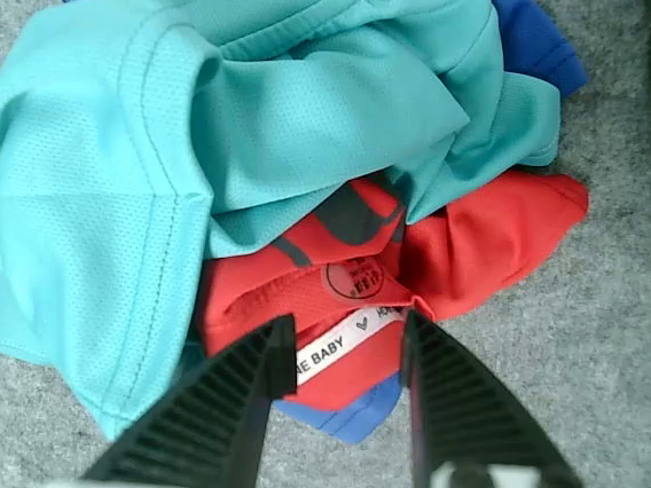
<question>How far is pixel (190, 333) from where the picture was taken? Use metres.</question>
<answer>Around 0.165 metres</answer>
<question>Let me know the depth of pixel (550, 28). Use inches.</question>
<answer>Around 8.1 inches</answer>
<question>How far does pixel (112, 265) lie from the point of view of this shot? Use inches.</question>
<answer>Around 5.6 inches</answer>
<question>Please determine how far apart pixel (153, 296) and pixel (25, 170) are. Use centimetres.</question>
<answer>Around 4.8 centimetres</answer>
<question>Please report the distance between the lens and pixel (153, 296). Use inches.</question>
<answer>Around 5.6 inches</answer>
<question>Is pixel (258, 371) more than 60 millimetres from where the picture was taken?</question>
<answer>Yes</answer>
